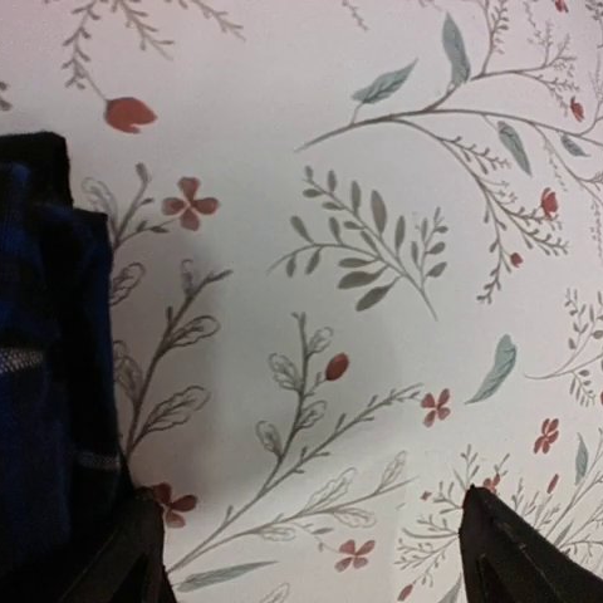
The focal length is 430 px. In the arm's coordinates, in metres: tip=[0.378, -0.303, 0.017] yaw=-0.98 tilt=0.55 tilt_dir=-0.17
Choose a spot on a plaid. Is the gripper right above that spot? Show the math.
Plaid: at (14, 411)
Going straight down, the gripper lands at: (287, 483)
Error right in the picture: about -0.060 m
Error up in the picture: about 0.034 m
Picture right, in the arm's axes = (cos(yaw), sin(yaw)) = (cos(-0.98), sin(-0.98)) = (0.557, -0.830)
Picture up, in the arm's axes = (-sin(yaw), cos(yaw)) = (0.830, 0.557)
Move = error right * picture right + error up * picture up = -0.060 * (0.557, -0.830) + 0.034 * (0.830, 0.557) = (-0.005, 0.069) m
Goal = tip + move = (0.378, -0.303) + (-0.005, 0.069) = (0.373, -0.234) m
Distance to move = sqrt((-0.005)^2 + 0.069^2) = 0.069 m
Lined up (within 0.02 m)? 0.069 >= 0.02, so no
